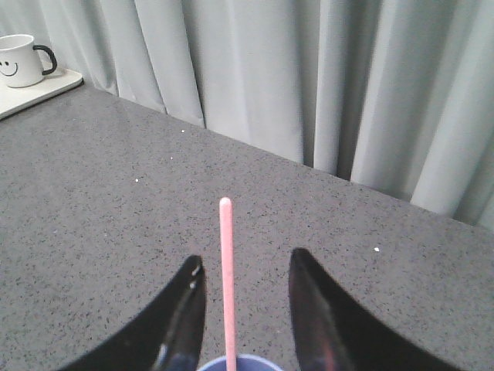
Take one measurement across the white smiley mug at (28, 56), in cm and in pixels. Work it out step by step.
Physical size ≈ 10.9 cm
Edges: (28, 35), (28, 85)
Size in the image = 85 − 35 = 50 px
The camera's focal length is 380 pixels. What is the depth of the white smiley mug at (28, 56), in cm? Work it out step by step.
Depth = focal length × physical size / size in the image = 380 × 10.9 / 50 = 82.8 cm
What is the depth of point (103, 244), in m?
0.469
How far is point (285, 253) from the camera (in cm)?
44.7
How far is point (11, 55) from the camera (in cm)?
76.4
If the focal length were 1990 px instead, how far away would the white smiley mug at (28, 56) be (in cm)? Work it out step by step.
Depth = focal length × physical size / size in the image = 1990 × 10.9 / 50 = 433.8 cm
